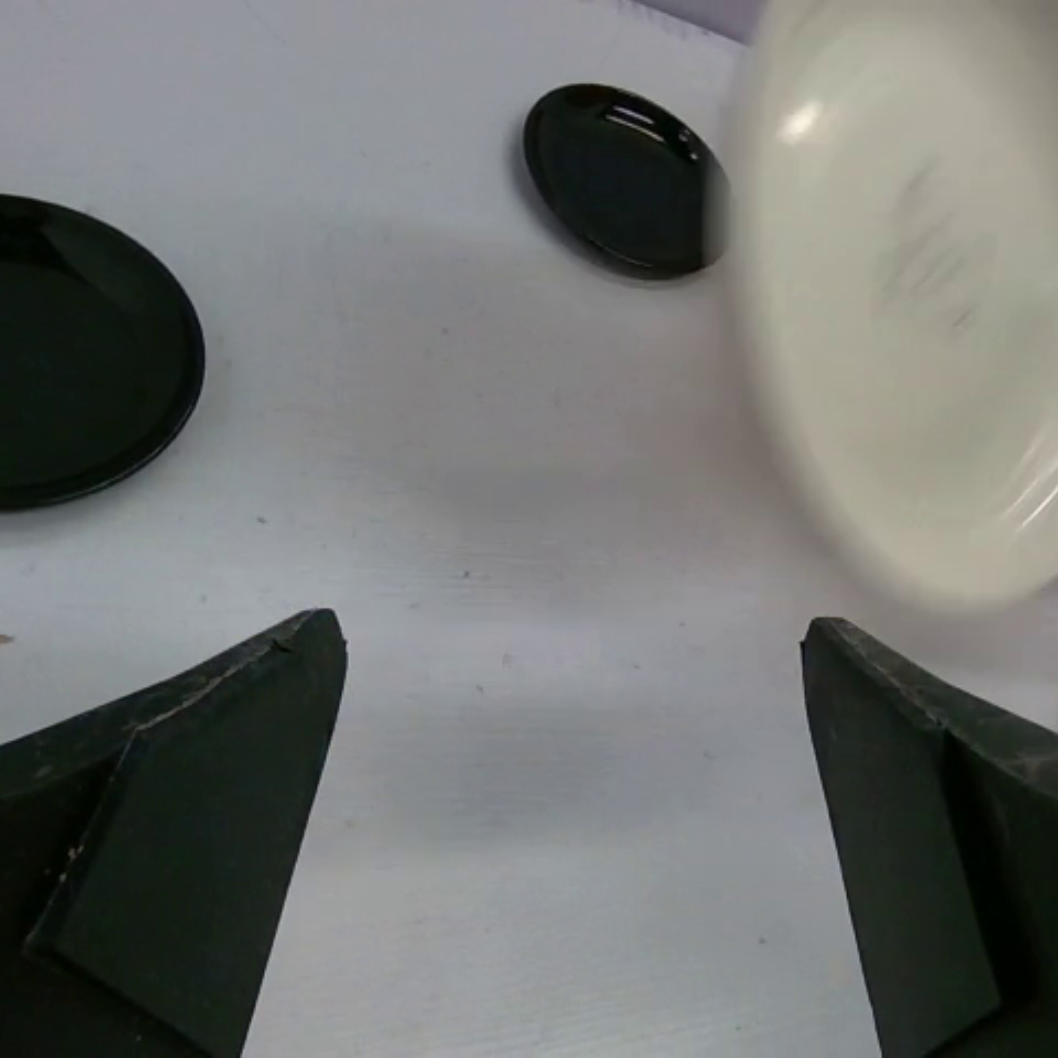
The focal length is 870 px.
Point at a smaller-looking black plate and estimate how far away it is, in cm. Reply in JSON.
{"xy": [622, 177], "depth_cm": 55.1}
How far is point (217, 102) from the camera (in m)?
0.458
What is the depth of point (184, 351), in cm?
38.0
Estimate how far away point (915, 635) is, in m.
0.513
